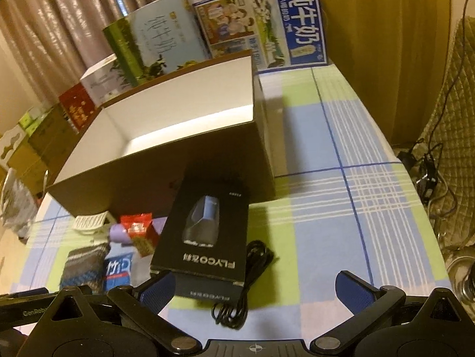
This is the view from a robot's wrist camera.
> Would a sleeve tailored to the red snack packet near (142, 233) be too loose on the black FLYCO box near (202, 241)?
no
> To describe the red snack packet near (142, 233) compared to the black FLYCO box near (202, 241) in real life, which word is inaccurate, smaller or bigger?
bigger
